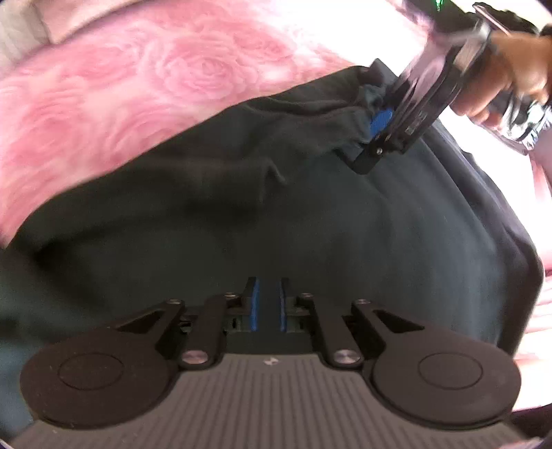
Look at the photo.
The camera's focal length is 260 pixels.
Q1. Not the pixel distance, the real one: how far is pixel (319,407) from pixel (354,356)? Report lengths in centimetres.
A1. 2.1 cm

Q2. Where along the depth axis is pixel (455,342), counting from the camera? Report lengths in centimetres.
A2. 6.0 cm

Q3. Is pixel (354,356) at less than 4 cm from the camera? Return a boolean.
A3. false

